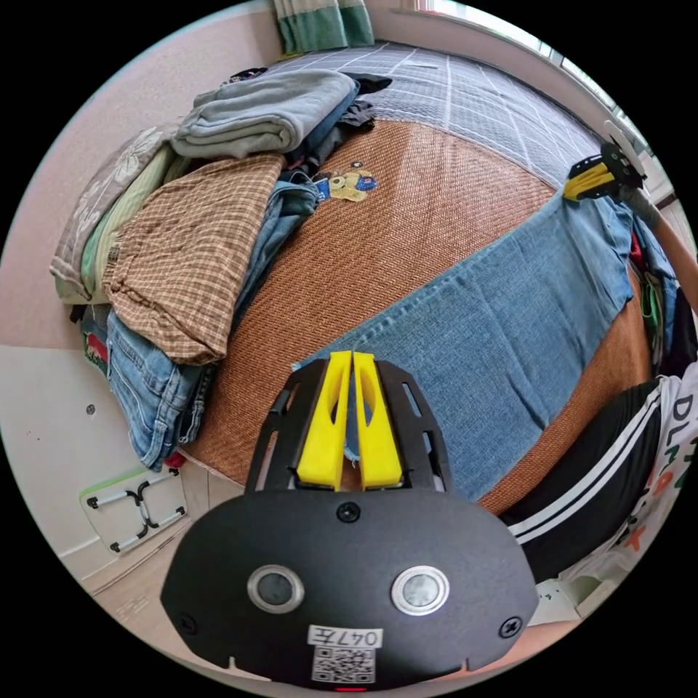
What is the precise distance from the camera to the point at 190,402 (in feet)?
1.119

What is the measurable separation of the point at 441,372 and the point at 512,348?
0.579 ft

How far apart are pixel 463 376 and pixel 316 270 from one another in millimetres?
361

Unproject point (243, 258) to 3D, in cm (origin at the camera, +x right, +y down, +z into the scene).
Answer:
(-19.1, -17.1, 30.8)

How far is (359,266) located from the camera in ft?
1.254

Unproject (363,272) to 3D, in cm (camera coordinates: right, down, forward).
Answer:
(2.4, -16.2, 38.1)

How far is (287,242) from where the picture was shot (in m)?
0.403

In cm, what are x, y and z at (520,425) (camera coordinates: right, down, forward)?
(38.2, 16.0, 35.2)

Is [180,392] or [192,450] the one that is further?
[192,450]

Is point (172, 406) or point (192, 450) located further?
point (192, 450)

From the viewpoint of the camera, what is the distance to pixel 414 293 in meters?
0.366

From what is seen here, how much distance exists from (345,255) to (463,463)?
500mm

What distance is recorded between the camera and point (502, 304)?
1.167 ft

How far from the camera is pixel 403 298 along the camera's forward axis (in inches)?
14.47

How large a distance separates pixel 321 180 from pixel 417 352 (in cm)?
48.5

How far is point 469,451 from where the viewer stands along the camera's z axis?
35.8cm

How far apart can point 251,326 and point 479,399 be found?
490 millimetres

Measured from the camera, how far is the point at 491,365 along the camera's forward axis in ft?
1.167

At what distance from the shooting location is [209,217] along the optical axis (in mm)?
302

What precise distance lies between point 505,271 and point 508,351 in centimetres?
17.9
